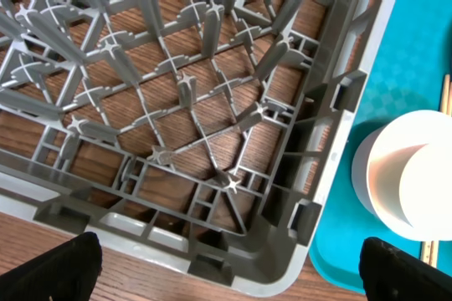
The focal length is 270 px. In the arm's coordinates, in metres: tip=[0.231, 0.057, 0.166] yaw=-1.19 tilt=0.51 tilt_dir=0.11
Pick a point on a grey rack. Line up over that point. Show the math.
Grey rack: at (172, 125)
Spot straight below the gripper: (205, 191)
Error right in the picture ≈ -0.032 m
Error up in the picture ≈ 0.063 m
Picture right, in the arm's axes = (cos(yaw), sin(yaw)) = (cos(-1.19), sin(-1.19)) = (0.372, -0.928)
Picture up, in the arm's axes = (-sin(yaw), cos(yaw)) = (0.928, 0.372)
Move = error right * picture right + error up * picture up = -0.032 * (0.372, -0.928) + 0.063 * (0.928, 0.372) = (0.047, 0.053) m
Target = tip + move = (0.231, 0.057) + (0.047, 0.053) = (0.278, 0.110) m
Length of the move = sqrt(0.047^2 + 0.053^2) = 0.071 m
Lined up to begin with (within 0.02 m)? 0.071 >= 0.02, so no
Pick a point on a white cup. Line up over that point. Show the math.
White cup: at (444, 196)
Spot straight below the gripper: (205, 191)
Error right in the picture ≈ 0.176 m
Error up in the picture ≈ 0.004 m
Picture right, in the arm's axes = (cos(yaw), sin(yaw)) = (cos(-1.19), sin(-1.19)) = (0.372, -0.928)
Picture up, in the arm's axes = (-sin(yaw), cos(yaw)) = (0.928, 0.372)
Move = error right * picture right + error up * picture up = 0.176 * (0.372, -0.928) + 0.004 * (0.928, 0.372) = (0.069, -0.162) m
Target = tip + move = (0.231, 0.057) + (0.069, -0.162) = (0.300, -0.105) m
Length of the move = sqrt(0.069^2 + (-0.162)^2) = 0.176 m
Lined up to begin with (within 0.02 m)? 0.176 >= 0.02, so no
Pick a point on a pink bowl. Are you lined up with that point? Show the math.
Pink bowl: at (367, 167)
Spot straight below the gripper: (205, 191)
Error right in the picture ≈ 0.140 m
Error up in the picture ≈ 0.025 m
Picture right, in the arm's axes = (cos(yaw), sin(yaw)) = (cos(-1.19), sin(-1.19)) = (0.372, -0.928)
Picture up, in the arm's axes = (-sin(yaw), cos(yaw)) = (0.928, 0.372)
Move = error right * picture right + error up * picture up = 0.140 * (0.372, -0.928) + 0.025 * (0.928, 0.372) = (0.075, -0.121) m
Target = tip + move = (0.231, 0.057) + (0.075, -0.121) = (0.306, -0.064) m
Length of the move = sqrt(0.075^2 + (-0.121)^2) = 0.142 m
Lined up (within 0.02 m)? 0.142 >= 0.02, so no
